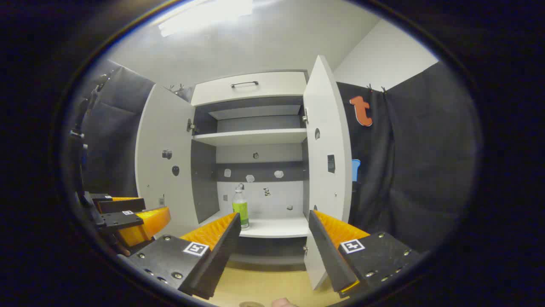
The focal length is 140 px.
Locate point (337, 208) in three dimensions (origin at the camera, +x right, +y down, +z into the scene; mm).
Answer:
(121, 109, 217)

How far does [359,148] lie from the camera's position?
2.655 feet

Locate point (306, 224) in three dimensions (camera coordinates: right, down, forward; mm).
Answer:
(155, 357, 547)

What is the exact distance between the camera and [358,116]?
81.4cm

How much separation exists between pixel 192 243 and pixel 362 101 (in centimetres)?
121.0

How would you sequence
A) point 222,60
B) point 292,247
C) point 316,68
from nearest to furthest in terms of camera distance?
point 316,68
point 292,247
point 222,60

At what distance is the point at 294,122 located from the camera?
75.0 cm

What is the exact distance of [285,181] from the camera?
0.717 meters

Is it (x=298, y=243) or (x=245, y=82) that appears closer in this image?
(x=245, y=82)

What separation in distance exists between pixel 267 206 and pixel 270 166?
0.849 feet

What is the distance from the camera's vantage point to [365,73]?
102.2 cm

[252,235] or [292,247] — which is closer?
[252,235]

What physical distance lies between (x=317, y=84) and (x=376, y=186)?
0.949 meters

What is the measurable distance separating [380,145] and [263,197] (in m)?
0.937

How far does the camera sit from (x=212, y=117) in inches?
26.11

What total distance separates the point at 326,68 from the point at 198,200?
70.5cm

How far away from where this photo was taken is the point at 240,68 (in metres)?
1.670

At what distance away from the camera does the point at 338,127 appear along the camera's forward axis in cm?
21.8

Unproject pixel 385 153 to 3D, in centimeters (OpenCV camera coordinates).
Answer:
(85.9, -3.0, 78.7)

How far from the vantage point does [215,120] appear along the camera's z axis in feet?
2.330

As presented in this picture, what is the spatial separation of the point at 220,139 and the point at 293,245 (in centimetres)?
77.1

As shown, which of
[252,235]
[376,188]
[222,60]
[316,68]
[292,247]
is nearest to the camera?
[316,68]
